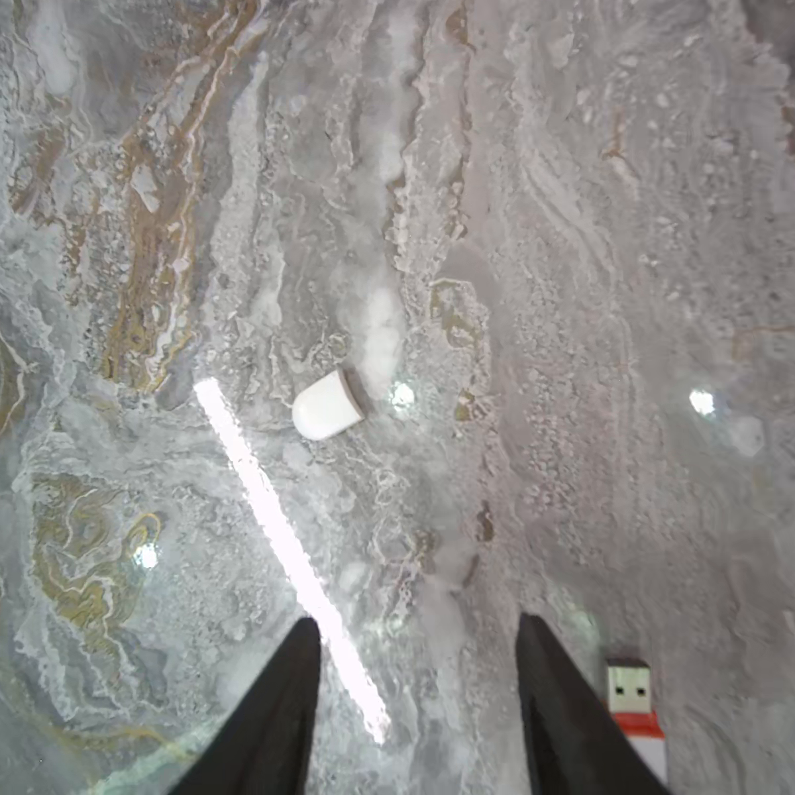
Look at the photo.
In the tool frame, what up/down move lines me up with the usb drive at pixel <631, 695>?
1.7 inches down
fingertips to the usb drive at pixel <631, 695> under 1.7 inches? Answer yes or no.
No
